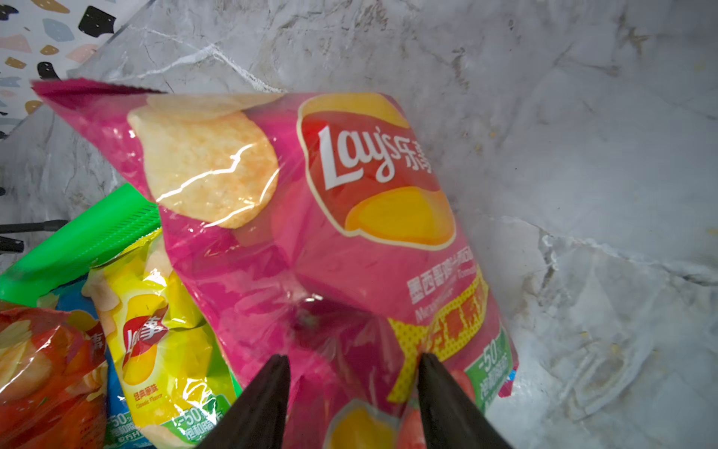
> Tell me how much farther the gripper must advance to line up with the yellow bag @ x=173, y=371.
I'd say 2.6 inches.
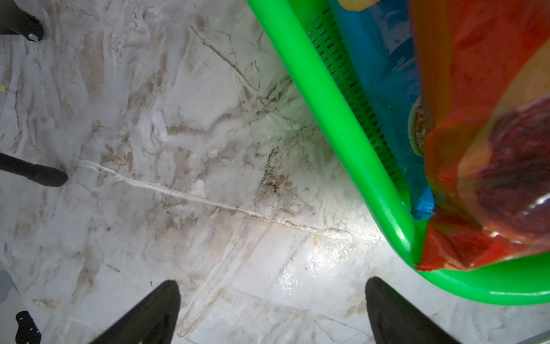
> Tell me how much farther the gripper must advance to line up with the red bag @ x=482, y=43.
I'd say 0.5 inches.
